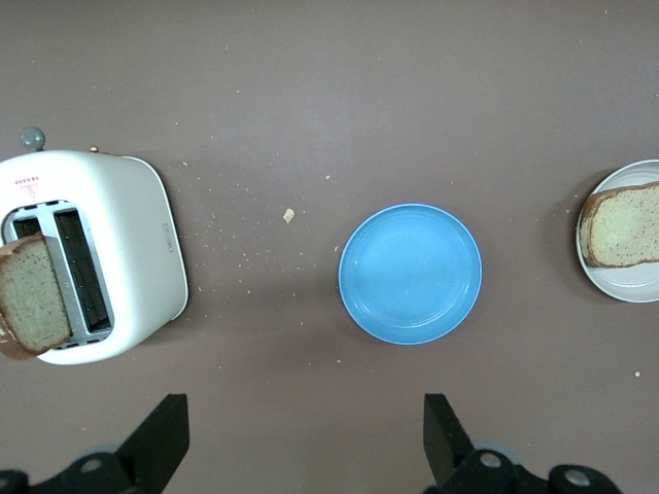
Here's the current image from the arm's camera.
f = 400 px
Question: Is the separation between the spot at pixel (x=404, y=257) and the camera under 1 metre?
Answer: Yes

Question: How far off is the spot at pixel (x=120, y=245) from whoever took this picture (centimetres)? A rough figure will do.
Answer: Roughly 41 centimetres

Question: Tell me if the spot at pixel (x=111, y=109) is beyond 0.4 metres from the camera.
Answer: Yes

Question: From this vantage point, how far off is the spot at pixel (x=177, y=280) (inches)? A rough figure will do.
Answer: Roughly 21 inches

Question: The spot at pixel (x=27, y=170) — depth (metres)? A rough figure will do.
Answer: Roughly 0.38 metres

